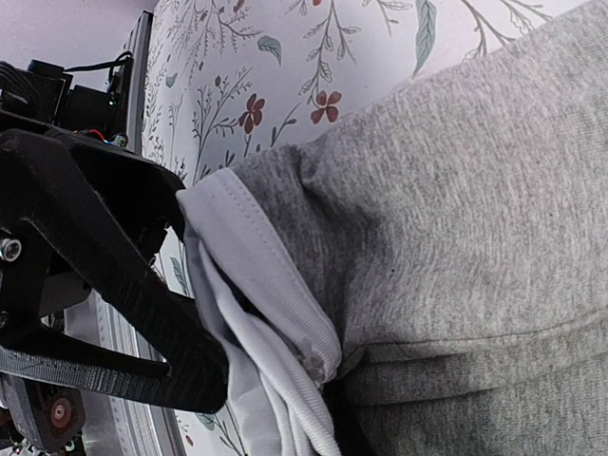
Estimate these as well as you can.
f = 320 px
Question: Which has more distance from the camera: the spot at pixel (141, 115) or the spot at pixel (478, 216)? Format: JSON
Answer: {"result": "spot at pixel (141, 115)"}

Question: For the spot at pixel (484, 396) and the spot at pixel (235, 427), whose distance to the camera is larger? Format: JSON
Answer: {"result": "spot at pixel (235, 427)"}

Question: distance from camera to the spot at pixel (247, 340) (metres)? Format: JSON
Answer: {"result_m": 0.071}

Question: What distance is the spot at pixel (279, 395) from the camera at (metres)? Format: JSON
Answer: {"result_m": 0.069}

Question: If you measured straight from the spot at pixel (279, 395) to the spot at pixel (478, 216) with a ruler, what would you get (metres)? Format: JSON
Answer: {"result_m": 0.066}

